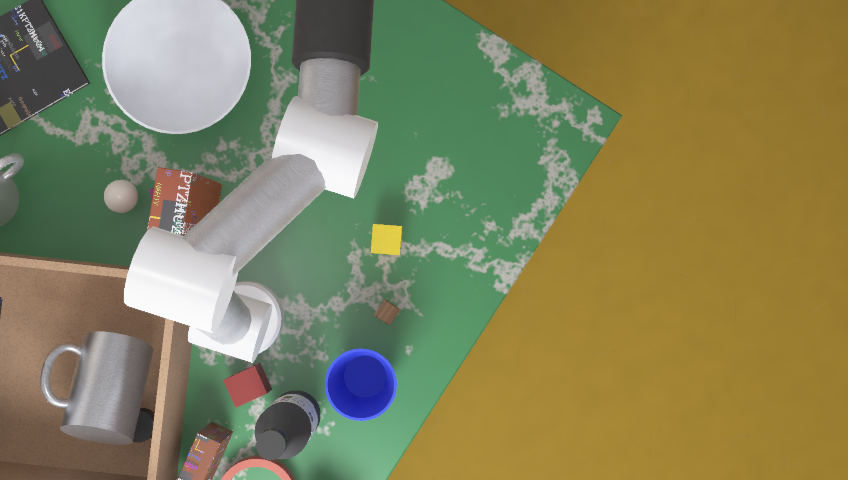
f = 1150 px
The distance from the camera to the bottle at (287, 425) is 1.22 metres.
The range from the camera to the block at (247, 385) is 1.35 metres.
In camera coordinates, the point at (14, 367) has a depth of 1.39 metres.
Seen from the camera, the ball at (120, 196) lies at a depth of 1.36 metres.
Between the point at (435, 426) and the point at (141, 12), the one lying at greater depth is the point at (435, 426).
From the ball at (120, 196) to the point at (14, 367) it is 0.25 metres.
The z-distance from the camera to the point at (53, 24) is 1.39 metres.
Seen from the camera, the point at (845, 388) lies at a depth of 2.02 metres.
